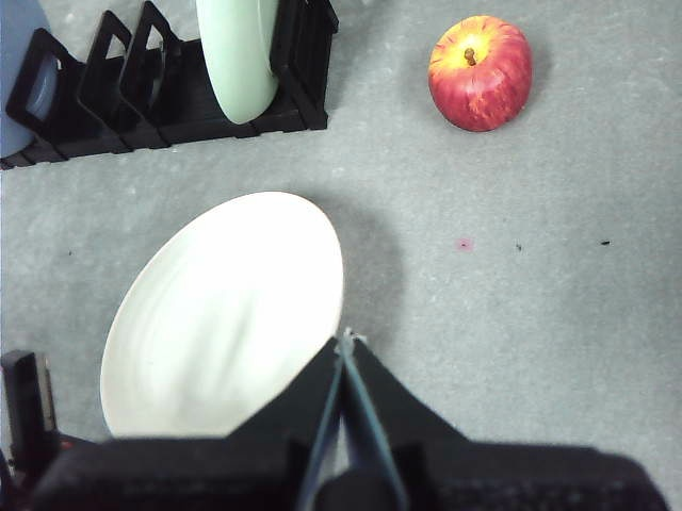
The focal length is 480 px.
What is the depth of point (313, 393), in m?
0.095
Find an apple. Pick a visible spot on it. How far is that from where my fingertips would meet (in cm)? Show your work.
Where the fingertips would meet: pixel (349, 346), depth: about 13.4 cm
Apple: pixel (480, 71), depth: about 31.9 cm
Ahead = object depth - fingertip depth = 31.9 - 13.4 = 18.5 cm
Right of the fingertips: about 8.6 cm
Down from the fingertips: about -14.7 cm
Distance = sqrt(ahead^2 + right^2 + down^2) = sqrt(18.5^2 + 8.6^2 + (-14.7)^2) = 25.1 cm
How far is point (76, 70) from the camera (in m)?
0.536
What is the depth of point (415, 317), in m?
0.340
